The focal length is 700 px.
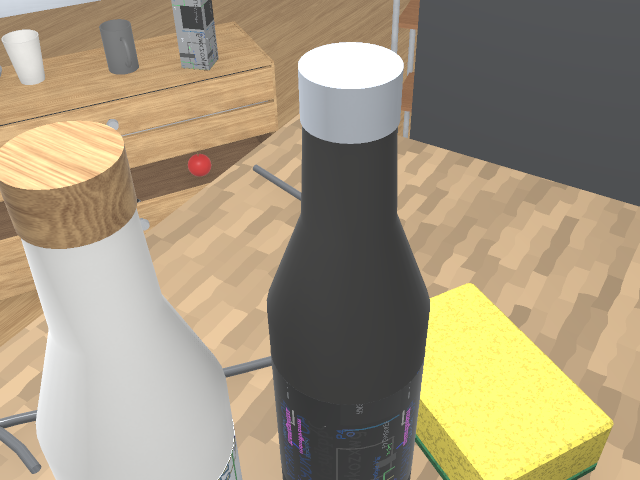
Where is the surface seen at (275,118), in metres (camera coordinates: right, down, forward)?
(-0.116, -0.316, 1.815)

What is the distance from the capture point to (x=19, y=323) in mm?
1704

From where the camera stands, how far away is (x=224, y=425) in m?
0.222

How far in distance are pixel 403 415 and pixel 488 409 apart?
88 mm

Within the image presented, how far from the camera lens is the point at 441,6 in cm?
80.6

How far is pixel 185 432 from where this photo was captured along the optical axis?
205 mm

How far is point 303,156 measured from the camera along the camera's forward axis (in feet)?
0.699

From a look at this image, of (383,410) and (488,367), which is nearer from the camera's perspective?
(383,410)

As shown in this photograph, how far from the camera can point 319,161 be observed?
0.205 metres

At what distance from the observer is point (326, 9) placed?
3.213 m

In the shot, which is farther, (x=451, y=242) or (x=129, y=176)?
(x=451, y=242)

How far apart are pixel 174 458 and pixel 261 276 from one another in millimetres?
271

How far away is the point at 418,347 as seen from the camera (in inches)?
9.79

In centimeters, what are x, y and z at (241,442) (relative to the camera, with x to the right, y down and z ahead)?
(-4.2, 10.8, 37.1)

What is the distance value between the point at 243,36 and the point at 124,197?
175.5cm

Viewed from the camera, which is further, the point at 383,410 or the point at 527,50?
the point at 527,50

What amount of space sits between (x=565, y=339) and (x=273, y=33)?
2782 mm
